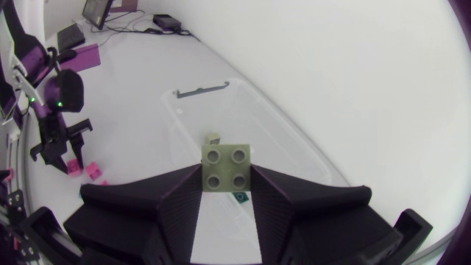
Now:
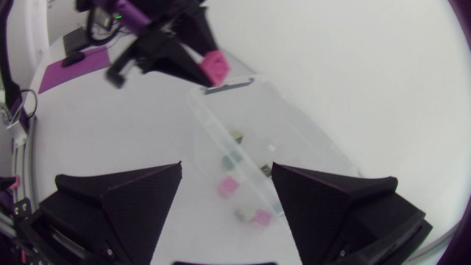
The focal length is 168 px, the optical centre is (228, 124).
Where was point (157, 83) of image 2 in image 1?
[139, 82]
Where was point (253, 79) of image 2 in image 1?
[228, 82]
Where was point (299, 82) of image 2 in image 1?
[284, 84]
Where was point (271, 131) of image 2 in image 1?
[247, 134]
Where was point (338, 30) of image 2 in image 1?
[325, 33]
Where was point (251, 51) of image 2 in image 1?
[238, 52]
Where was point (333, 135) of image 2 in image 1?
[317, 138]
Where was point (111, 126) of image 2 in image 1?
[96, 125]
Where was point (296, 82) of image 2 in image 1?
[281, 84]
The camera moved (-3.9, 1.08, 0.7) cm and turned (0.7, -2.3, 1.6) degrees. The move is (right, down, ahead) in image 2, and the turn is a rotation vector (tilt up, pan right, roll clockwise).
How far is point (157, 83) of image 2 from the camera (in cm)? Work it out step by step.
Same point in image 1: (139, 82)
Lens distortion: too large to triangulate
Depth by eye ≈ 50.5 cm
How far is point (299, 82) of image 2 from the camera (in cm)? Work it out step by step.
Same point in image 1: (284, 84)
Lens distortion: too large to triangulate
Depth by eye ≈ 60.2 cm
